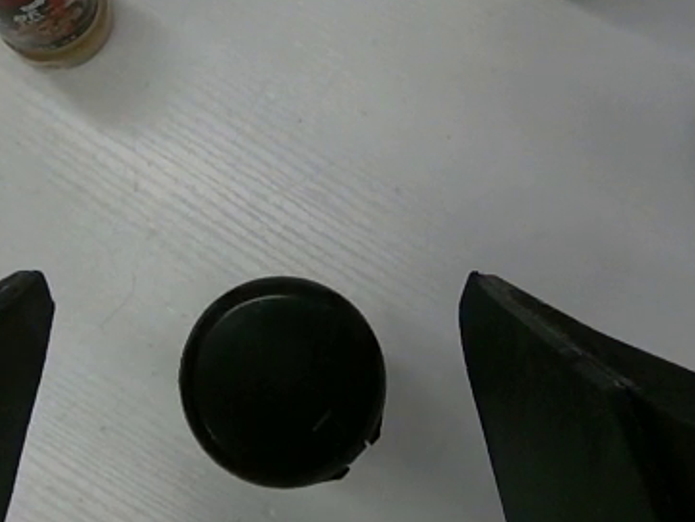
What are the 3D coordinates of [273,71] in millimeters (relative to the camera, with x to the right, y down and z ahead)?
(-25, -65, 257)

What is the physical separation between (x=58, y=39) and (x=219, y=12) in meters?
0.06

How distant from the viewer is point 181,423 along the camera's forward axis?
24.8cm

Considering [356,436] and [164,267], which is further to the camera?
[164,267]

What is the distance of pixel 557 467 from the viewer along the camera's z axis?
0.11m

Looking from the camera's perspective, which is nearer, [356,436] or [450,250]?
[356,436]

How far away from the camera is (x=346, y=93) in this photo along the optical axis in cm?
25.8

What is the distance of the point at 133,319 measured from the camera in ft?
0.82

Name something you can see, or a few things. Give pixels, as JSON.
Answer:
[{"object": "tiny black-capped glass shaker", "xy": [281, 384]}]

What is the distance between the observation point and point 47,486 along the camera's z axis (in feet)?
0.80

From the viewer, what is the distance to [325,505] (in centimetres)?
25.0

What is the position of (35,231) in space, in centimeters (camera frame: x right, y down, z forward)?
(-10.6, -1.0, 24.8)

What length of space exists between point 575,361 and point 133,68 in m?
0.20

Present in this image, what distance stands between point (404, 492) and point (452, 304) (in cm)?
6.2

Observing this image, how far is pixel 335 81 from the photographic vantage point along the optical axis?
0.846ft

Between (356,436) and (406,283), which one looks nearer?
(356,436)

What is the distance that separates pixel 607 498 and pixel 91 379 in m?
0.19

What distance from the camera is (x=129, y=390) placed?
24.8 centimetres
